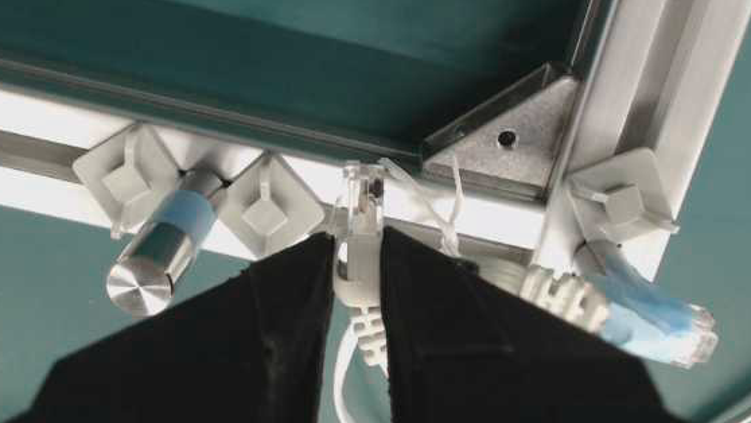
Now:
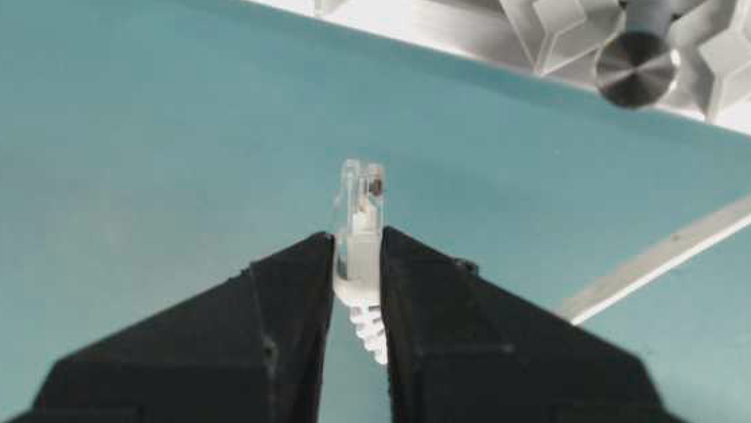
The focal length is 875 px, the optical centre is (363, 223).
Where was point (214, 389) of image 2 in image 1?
on the gripper
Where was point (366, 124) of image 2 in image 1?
out of view
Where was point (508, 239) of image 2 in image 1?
out of view
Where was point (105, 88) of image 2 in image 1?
out of view
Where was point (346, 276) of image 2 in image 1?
moved
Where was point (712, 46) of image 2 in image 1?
out of view
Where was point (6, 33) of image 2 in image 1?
out of view
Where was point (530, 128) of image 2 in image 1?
out of view
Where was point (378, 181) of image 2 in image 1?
moved
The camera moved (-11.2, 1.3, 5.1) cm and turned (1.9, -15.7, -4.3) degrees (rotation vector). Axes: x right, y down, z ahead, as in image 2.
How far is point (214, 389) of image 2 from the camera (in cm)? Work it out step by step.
In image 1: it moves with the camera, so can't triangulate
Depth by eye ≈ 8.0 cm
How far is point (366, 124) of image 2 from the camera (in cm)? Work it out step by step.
In image 1: out of view, so can't triangulate
Depth by eye ≈ 23.1 cm
